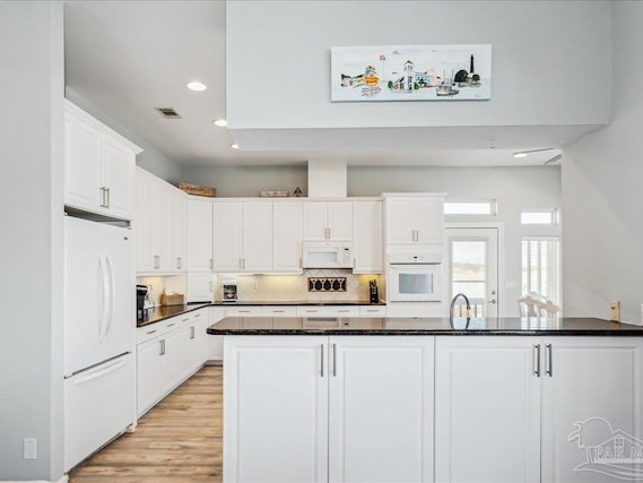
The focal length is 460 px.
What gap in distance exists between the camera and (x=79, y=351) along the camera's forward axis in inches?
113

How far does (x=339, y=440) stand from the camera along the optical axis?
2419 millimetres

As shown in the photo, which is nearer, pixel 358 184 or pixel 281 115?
pixel 281 115

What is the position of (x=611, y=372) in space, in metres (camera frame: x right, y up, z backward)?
(1.54, -0.69, -2.44)

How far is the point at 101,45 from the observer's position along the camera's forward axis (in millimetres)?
3141

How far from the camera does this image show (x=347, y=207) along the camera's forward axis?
625 cm

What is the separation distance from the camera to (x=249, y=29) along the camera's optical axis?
2.57 metres

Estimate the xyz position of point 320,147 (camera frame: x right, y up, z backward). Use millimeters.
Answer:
(-8, 622, -3028)

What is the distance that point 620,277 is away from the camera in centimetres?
263

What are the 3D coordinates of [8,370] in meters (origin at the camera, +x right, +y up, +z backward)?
(-1.76, -0.72, -2.54)

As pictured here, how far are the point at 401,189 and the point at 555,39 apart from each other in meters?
4.19

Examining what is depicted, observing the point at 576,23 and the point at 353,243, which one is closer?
the point at 576,23

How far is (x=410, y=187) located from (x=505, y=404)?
4669 mm

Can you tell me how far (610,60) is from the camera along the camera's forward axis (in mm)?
2607

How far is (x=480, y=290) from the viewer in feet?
22.3

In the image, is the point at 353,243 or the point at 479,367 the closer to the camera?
the point at 479,367

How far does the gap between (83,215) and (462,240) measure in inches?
205

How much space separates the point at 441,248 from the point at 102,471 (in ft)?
14.6

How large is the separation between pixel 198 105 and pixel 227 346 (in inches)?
106

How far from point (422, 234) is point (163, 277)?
132 inches

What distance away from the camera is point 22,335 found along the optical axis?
255cm
